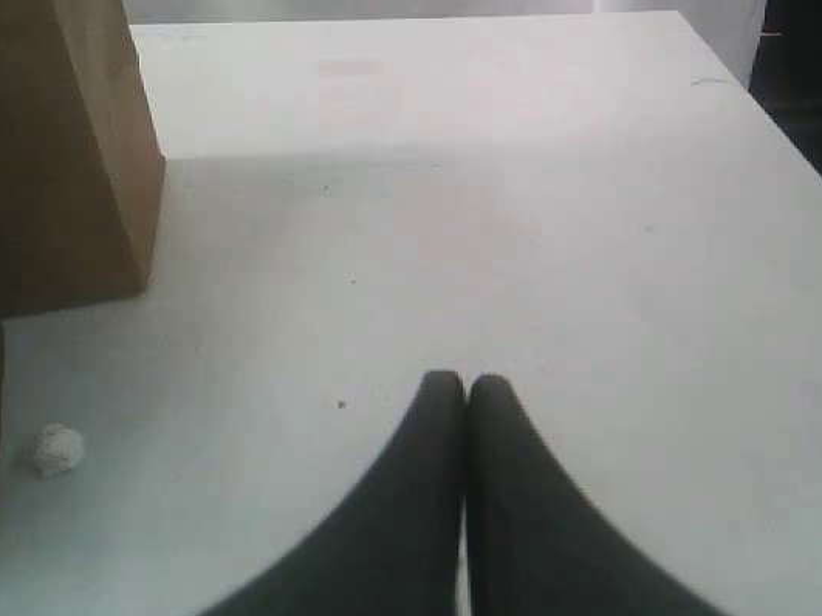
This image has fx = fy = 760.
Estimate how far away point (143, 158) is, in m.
0.43
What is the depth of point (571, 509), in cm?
8.0
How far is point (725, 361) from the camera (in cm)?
35.8
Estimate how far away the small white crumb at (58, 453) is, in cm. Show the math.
Real span ≈ 1.9 cm
Edges: (58, 424), (58, 472)
Span in the image = 472 - 424 = 48 px
Depth = focal length * real span / span in the image = 760 * 1.9 / 48 = 30.1 cm
